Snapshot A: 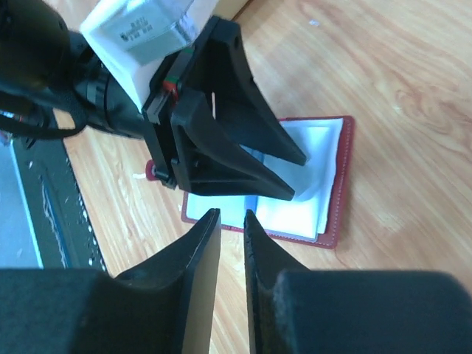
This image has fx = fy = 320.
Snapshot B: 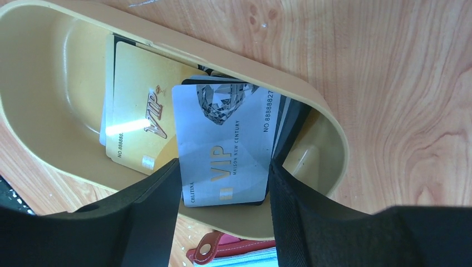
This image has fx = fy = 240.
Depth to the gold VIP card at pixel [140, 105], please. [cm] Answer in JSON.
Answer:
{"result_cm": 14.4}
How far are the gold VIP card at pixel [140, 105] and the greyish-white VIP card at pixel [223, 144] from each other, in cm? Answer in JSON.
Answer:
{"result_cm": 5.7}
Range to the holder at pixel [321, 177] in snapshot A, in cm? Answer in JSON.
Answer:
{"result_cm": 25.0}
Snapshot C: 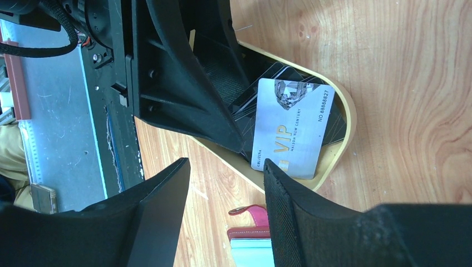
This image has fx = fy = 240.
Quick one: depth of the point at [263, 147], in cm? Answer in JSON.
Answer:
{"result_cm": 20.8}
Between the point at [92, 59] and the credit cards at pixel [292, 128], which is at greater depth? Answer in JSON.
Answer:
{"result": "point at [92, 59]"}
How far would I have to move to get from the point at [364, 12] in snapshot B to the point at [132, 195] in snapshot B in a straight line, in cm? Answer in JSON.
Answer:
{"result_cm": 13.9}
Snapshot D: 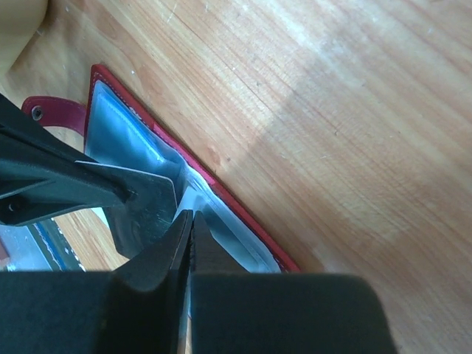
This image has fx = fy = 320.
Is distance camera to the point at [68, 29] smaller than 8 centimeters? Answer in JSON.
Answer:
{"result": false}
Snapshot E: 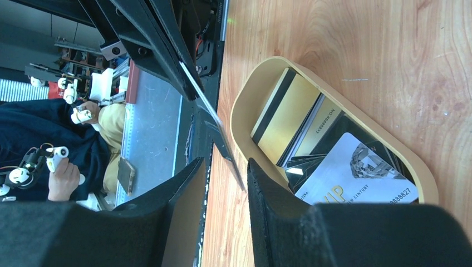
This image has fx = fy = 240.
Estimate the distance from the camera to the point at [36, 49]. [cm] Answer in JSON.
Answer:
{"result_cm": 345.2}
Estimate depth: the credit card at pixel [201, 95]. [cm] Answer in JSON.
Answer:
{"result_cm": 13.6}
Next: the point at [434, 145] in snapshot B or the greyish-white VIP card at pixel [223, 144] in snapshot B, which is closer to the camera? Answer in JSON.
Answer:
{"result": "greyish-white VIP card at pixel [223, 144] in snapshot B"}
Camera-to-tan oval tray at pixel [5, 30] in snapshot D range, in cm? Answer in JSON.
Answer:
{"result_cm": 18.1}
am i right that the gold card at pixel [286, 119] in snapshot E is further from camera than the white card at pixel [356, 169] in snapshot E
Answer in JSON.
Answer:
{"result": true}
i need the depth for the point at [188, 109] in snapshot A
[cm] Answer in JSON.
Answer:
{"result_cm": 16.0}
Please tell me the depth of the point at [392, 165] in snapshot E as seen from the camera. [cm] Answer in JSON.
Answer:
{"result_cm": 14.2}
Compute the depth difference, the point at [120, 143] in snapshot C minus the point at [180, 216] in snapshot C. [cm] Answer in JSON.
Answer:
{"result_cm": 26.7}
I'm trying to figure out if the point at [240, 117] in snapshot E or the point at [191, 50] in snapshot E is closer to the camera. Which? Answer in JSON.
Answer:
{"result": "point at [191, 50] in snapshot E"}
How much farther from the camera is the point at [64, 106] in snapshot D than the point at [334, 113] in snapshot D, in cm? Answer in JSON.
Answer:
{"result_cm": 9.5}
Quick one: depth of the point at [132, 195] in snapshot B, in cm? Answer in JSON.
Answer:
{"result_cm": 8.1}
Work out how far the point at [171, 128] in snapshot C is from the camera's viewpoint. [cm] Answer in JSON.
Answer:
{"result_cm": 17.8}
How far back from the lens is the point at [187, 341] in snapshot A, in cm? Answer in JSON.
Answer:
{"result_cm": 6.8}
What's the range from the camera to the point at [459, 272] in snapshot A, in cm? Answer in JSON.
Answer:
{"result_cm": 19.8}
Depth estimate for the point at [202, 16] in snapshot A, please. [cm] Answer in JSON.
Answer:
{"result_cm": 12.6}
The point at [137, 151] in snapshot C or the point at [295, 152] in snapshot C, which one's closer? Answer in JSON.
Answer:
{"result": "point at [295, 152] in snapshot C"}
